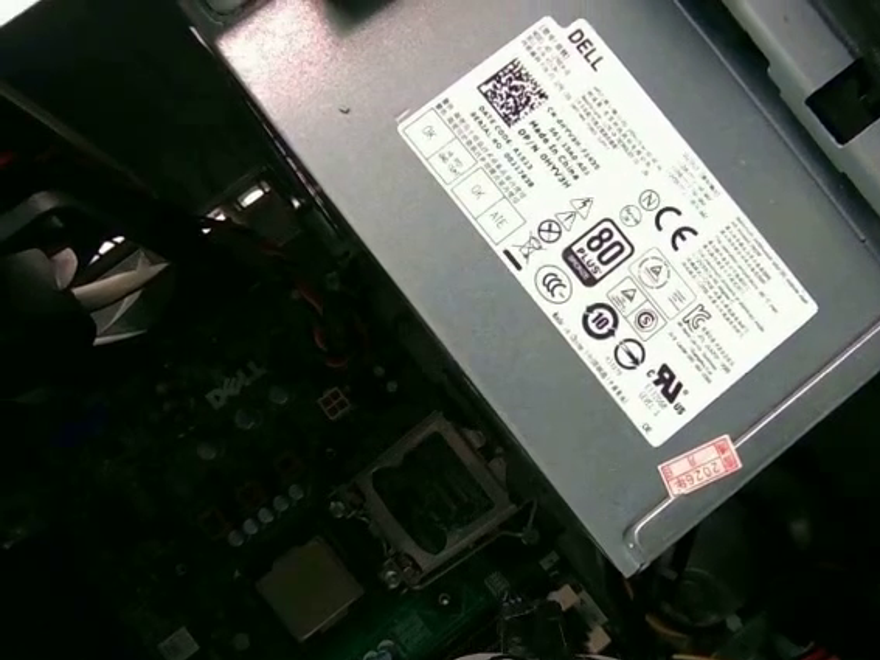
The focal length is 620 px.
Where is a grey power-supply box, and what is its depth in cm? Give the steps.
Location: (592, 190)
Opposite edges: (418, 311), (739, 54)
Apparent size = √((739 − 418)² + (311 − 54)²) = 411 px
Real size ≈ 8.0 cm
Depth = focal length × real size ÷ apparent size = 620 × 8.0 ÷ 411 = 12.1 cm
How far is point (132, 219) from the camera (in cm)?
14.0
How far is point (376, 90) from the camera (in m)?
0.12
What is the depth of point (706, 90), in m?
0.12
